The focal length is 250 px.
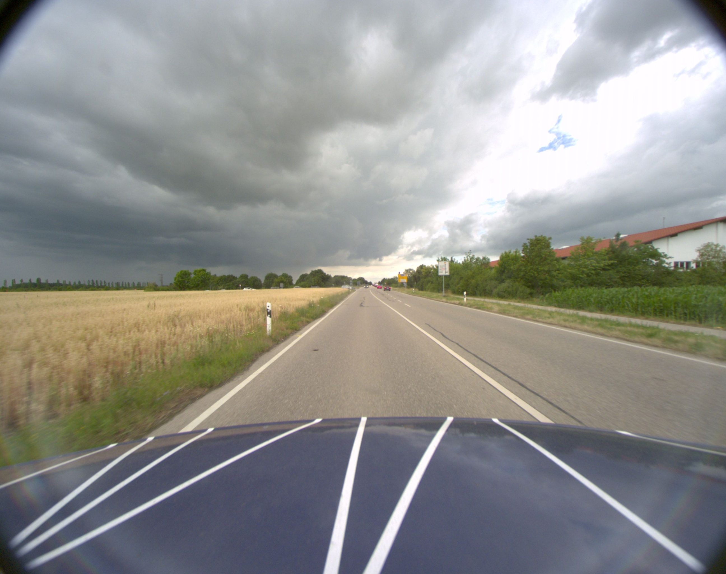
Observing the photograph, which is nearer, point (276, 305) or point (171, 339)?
point (171, 339)

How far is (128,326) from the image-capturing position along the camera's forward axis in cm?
621

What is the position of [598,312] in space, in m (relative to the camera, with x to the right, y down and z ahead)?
(14.71, 1.40, 16.04)

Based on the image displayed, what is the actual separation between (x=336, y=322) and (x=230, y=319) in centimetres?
440

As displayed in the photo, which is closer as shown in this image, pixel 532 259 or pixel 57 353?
pixel 57 353

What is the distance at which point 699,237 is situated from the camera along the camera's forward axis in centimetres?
3366

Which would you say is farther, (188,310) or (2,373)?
(188,310)

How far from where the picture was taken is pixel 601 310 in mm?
16387

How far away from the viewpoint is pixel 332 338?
8100 millimetres

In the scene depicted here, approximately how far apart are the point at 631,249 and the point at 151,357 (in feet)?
136

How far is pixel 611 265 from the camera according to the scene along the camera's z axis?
1043 inches

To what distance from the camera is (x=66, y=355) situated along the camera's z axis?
161 inches

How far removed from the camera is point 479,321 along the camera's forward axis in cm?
1101

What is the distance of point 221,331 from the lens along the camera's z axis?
757 cm

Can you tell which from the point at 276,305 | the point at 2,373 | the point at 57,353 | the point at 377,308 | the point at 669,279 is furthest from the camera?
the point at 669,279

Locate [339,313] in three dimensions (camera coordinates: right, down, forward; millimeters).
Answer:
(-1519, 1429, 15417)

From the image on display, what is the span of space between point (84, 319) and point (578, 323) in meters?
15.4

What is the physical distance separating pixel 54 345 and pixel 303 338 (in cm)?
525

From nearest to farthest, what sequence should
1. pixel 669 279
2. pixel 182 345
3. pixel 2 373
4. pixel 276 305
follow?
pixel 2 373
pixel 182 345
pixel 276 305
pixel 669 279

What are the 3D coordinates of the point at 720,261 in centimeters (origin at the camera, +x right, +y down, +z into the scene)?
(3915, -310, 2804)

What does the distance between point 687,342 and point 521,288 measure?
21.5m

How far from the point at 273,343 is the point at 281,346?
0.25 metres

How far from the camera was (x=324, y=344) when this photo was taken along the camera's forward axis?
7366mm
